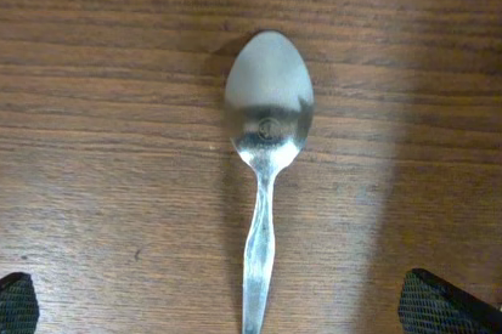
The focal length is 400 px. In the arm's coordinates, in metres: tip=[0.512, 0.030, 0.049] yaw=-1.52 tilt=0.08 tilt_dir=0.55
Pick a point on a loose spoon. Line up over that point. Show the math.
Loose spoon: pixel (259, 213)
Spot straight below the gripper: (224, 186)
Error right in the image ≈ 0.013 m
Error up in the image ≈ -0.008 m
Image right, in the arm's axes = (cos(yaw), sin(yaw)) = (cos(-1.52), sin(-1.52)) = (0.051, -0.999)
Image up, in the arm's axes = (-sin(yaw), cos(yaw)) = (0.999, 0.051)
Move = error right · image right + error up · image up = 0.013 · (0.051, -0.999) + (-0.008) · (0.999, 0.051) = (-0.007, -0.013) m
Target = tip + move = (0.512, 0.030) + (-0.007, -0.013) = (0.505, 0.017) m
Length of the move = √((-0.007)² + (-0.013)²) = 0.015 m
Lined up to begin with (within 0.02 m)? 0.015 < 0.02, so yes
